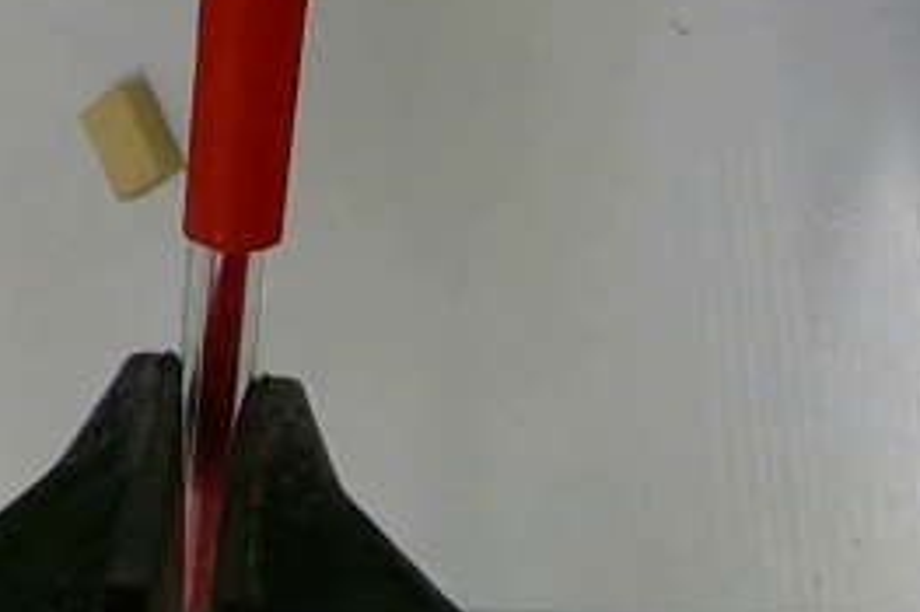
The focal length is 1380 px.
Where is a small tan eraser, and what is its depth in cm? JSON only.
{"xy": [127, 134], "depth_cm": 43.8}
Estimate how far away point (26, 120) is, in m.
0.477
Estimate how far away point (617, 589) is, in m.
0.378
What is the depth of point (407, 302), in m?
0.401
